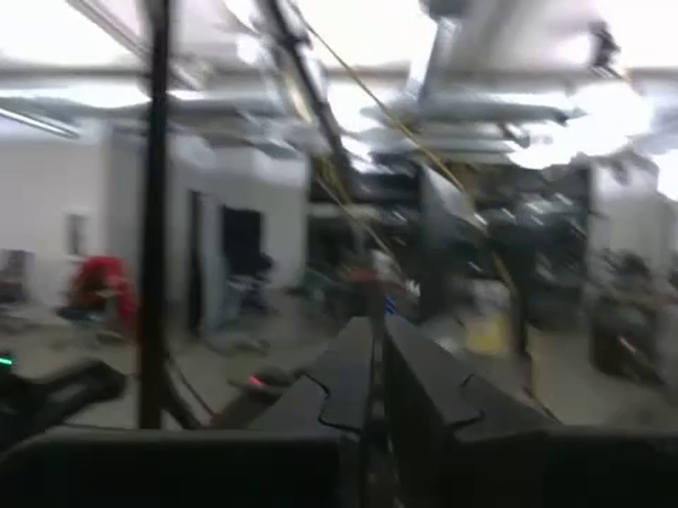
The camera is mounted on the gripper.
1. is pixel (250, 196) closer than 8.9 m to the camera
yep
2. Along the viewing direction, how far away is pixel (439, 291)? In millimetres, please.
1180 mm
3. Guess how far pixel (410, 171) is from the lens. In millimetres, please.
5016 mm
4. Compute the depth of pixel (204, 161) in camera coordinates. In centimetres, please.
519 cm
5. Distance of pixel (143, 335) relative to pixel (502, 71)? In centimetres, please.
449 cm
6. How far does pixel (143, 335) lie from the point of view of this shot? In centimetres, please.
73 cm
